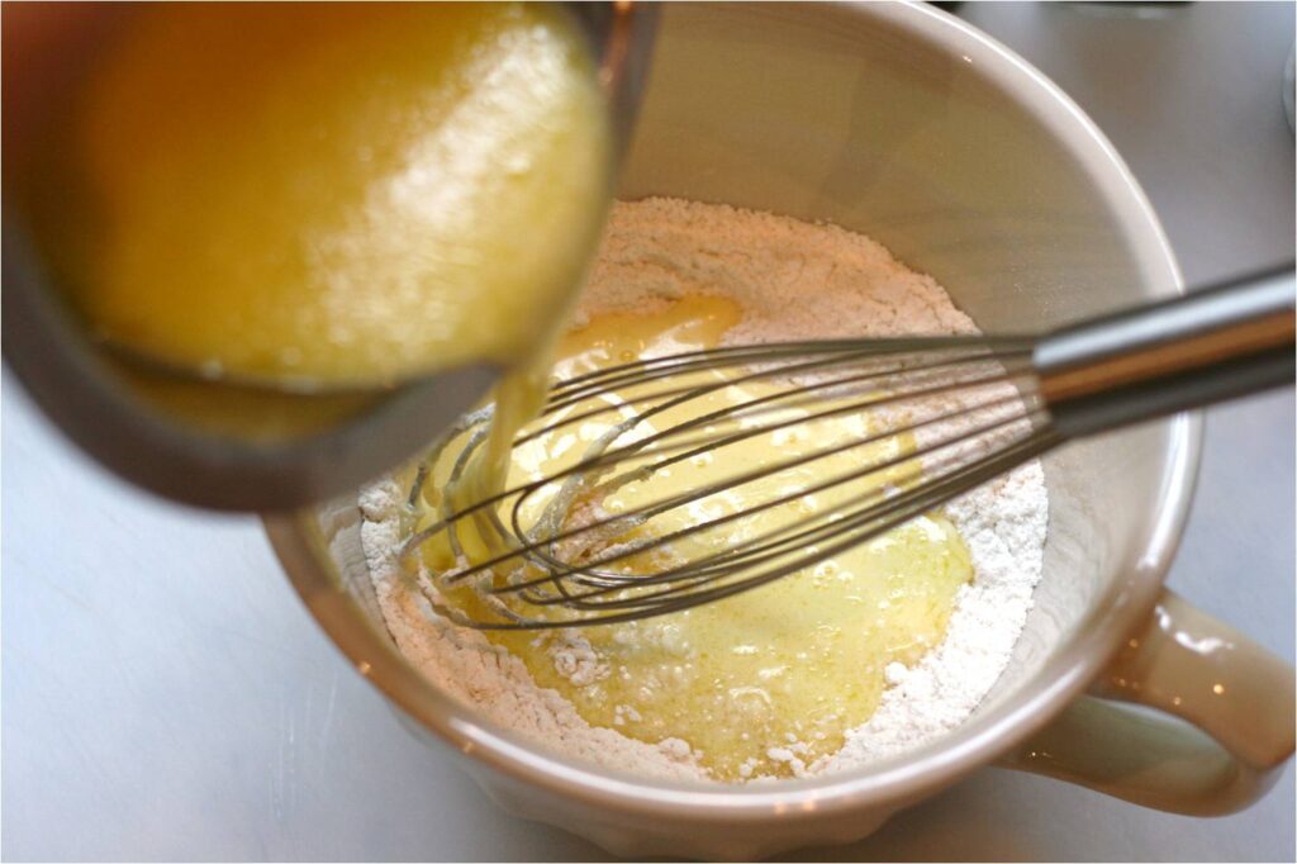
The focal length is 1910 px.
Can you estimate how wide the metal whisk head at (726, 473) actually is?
Around 53 mm

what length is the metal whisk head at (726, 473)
Around 145 mm

